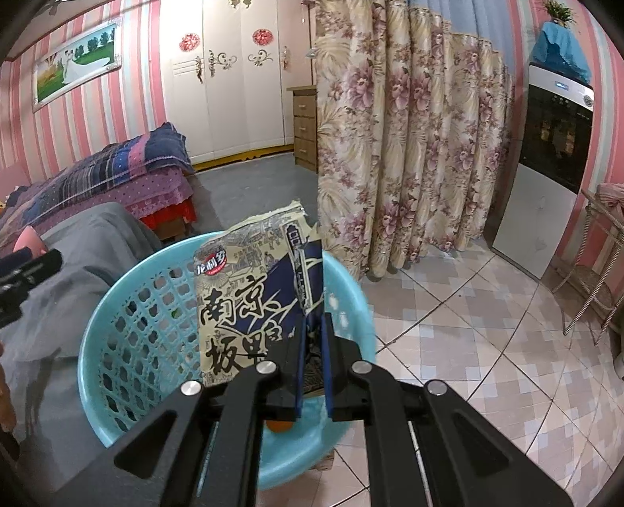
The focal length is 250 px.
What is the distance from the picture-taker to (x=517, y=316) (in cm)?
69.6

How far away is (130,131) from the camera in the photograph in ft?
6.547

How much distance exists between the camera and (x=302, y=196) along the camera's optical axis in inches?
62.11

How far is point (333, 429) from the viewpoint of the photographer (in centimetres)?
10.0

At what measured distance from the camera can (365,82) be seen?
1.431 ft

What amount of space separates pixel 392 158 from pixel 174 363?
2.162ft

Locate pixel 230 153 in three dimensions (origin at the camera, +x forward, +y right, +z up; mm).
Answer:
(2304, -849, 1038)

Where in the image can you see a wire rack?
[602, 273]

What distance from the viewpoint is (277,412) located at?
0.201 feet

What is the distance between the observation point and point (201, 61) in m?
1.607

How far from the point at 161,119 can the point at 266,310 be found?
10.149 feet

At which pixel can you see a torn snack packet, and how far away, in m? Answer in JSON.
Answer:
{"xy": [240, 297], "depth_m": 0.139}

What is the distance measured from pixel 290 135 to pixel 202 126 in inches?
38.57

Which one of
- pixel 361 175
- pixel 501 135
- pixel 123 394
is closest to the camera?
pixel 123 394

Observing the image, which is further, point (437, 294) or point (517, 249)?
point (517, 249)

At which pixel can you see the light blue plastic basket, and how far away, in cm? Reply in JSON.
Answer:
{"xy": [112, 297], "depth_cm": 18.0}

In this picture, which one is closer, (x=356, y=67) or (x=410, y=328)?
(x=356, y=67)

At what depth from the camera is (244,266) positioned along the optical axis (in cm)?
14.6

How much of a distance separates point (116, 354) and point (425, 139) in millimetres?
802

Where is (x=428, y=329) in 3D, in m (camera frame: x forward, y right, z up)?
(0.715, 0.385, -0.249)
